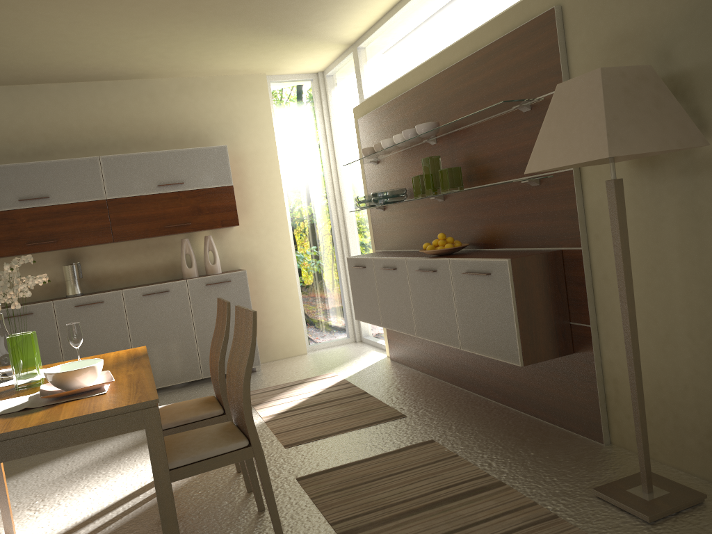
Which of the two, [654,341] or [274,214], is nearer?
[654,341]

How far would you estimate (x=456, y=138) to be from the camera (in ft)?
13.5

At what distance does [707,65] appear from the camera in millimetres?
2395

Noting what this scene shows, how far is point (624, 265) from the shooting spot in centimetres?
252

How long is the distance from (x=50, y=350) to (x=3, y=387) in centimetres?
273

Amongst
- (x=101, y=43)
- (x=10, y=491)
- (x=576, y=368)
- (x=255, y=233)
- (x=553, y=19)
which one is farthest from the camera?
(x=255, y=233)

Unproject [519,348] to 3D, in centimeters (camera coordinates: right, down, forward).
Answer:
(85, 42, 322)

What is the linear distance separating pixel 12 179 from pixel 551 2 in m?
4.56

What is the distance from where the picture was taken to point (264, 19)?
4.81 m

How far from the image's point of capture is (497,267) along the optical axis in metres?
3.28

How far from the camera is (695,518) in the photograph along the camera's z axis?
2.42m

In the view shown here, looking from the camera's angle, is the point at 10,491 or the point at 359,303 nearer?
the point at 10,491

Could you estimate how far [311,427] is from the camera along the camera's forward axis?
4.16 m

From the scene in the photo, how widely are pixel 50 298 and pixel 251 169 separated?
2.29 metres

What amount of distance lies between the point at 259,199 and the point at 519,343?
387 centimetres

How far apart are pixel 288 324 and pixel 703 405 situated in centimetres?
449

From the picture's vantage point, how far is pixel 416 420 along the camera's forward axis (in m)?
4.03

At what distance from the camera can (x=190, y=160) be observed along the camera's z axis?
5.84m

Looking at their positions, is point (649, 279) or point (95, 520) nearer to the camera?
point (649, 279)

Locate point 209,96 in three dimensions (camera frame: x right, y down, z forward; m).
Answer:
(-1.48, -1.72, 6.23)

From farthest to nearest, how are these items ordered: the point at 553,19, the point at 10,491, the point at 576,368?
the point at 10,491 → the point at 576,368 → the point at 553,19

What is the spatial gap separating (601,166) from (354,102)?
3.49 meters

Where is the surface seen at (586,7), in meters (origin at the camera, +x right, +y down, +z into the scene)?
(1.09, -1.23, 2.92)
